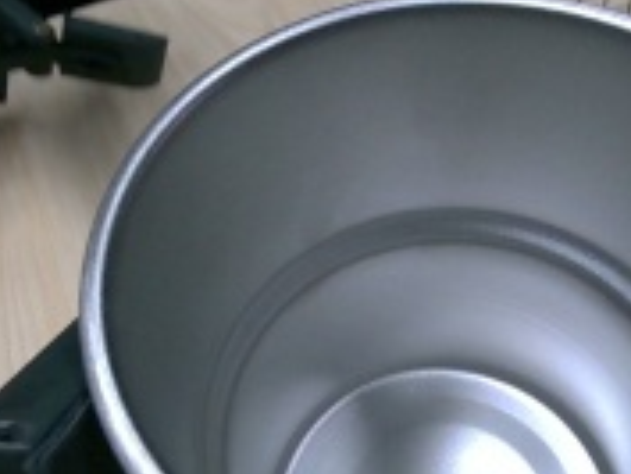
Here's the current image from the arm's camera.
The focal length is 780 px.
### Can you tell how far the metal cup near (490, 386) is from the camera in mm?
122 mm

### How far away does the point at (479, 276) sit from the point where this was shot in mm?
113 mm

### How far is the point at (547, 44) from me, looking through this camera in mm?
87 mm

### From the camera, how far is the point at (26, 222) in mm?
367 mm

